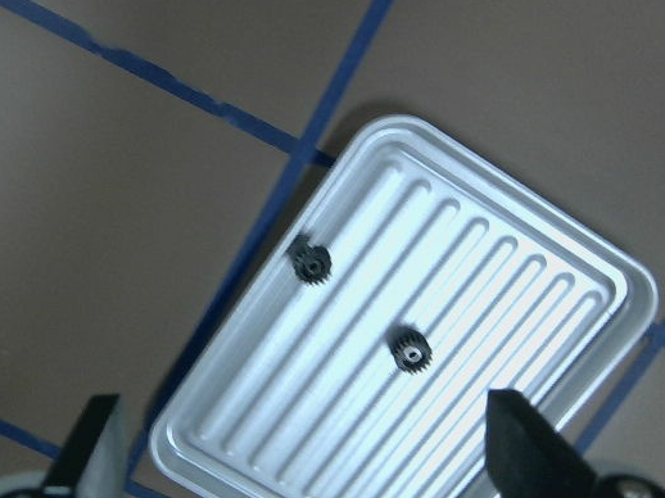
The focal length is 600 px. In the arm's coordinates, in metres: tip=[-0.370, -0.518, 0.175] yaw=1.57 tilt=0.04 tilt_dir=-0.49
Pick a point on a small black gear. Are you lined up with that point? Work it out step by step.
Small black gear: at (310, 261)
Going straight down, the gripper lands at: (284, 249)
Error right in the image ≈ 0.014 m
Error up in the image ≈ -0.006 m
Image right, in the arm's axes = (cos(yaw), sin(yaw)) = (cos(1.57), sin(1.57)) = (0.001, 1.000)
Image up, in the arm's axes = (-sin(yaw), cos(yaw)) = (-1.000, 0.001)
Move = error right × image right + error up × image up = 0.014 × (0.001, 1.000) + (-0.006) × (-1.000, 0.001) = (0.006, 0.014) m
Goal = tip + move = (-0.370, -0.518) + (0.006, 0.014) = (-0.364, -0.504) m
Length of the move = √(0.006² + 0.014²) = 0.015 m
Lined up (within 0.02 m)? 0.015 < 0.02, so yes
